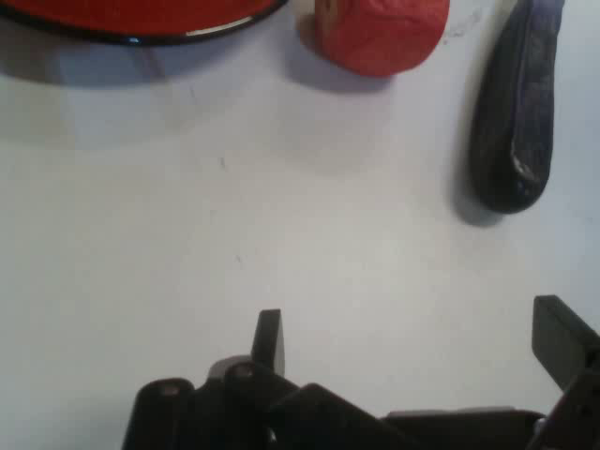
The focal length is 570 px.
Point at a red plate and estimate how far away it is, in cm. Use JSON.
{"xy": [142, 18], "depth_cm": 25.7}
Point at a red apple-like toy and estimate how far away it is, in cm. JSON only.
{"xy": [381, 33], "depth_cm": 29.1}
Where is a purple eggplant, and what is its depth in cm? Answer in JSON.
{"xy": [514, 121], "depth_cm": 32.2}
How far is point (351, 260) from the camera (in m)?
0.30
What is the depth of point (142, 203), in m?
0.27
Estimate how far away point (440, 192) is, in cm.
33.4
